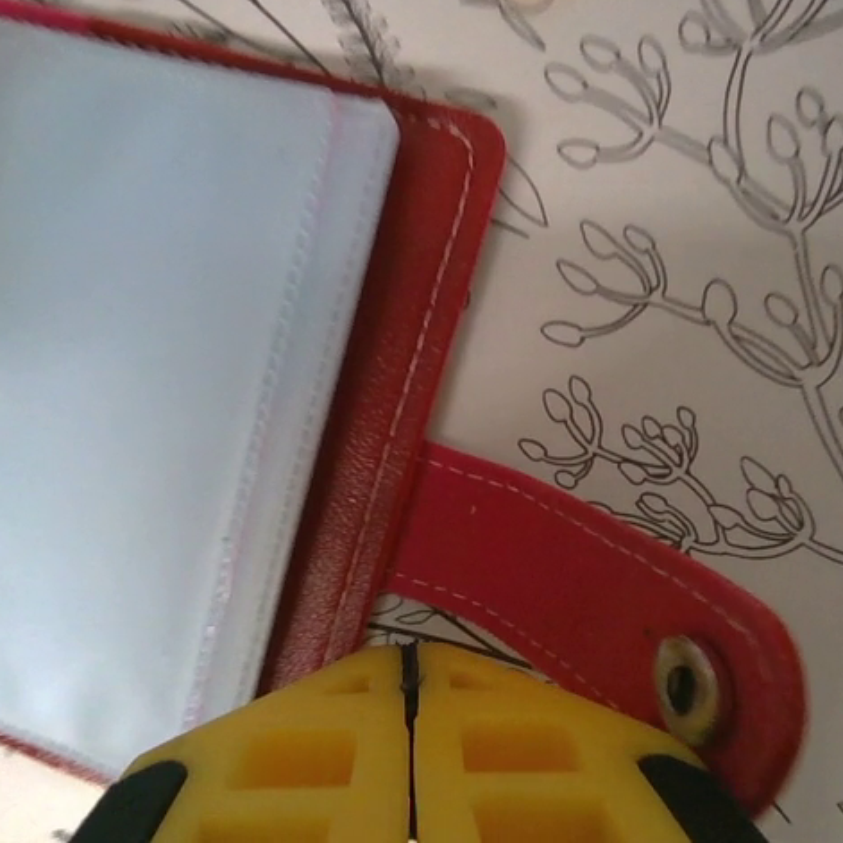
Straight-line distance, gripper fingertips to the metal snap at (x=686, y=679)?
35 mm
